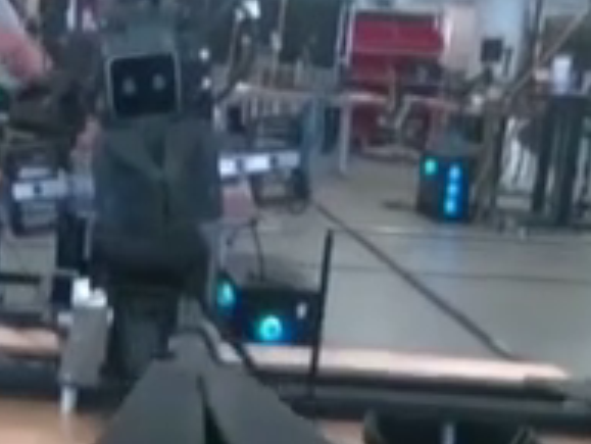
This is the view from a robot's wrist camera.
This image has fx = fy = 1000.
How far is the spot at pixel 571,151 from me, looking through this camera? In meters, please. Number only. 4.657
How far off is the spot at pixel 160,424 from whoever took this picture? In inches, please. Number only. 3.5
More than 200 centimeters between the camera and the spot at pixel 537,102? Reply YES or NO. YES.
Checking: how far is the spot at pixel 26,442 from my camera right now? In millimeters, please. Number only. 654
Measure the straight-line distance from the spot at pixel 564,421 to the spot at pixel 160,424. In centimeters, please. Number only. 76.1
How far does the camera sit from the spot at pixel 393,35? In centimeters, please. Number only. 454.8
